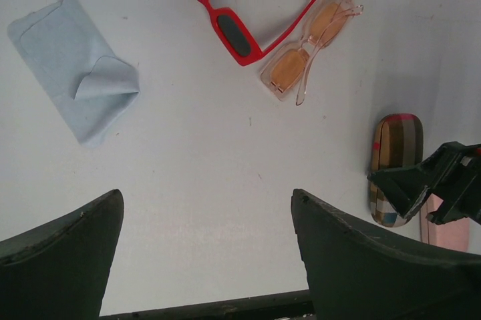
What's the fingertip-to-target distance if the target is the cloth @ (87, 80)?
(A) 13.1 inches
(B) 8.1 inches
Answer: B
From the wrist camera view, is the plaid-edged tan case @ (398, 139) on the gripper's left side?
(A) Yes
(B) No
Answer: B
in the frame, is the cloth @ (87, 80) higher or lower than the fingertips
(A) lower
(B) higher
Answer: B
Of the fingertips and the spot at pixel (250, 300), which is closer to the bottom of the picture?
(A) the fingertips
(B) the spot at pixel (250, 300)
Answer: B
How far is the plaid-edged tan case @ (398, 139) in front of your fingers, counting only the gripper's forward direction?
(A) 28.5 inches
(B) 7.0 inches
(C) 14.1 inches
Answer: B
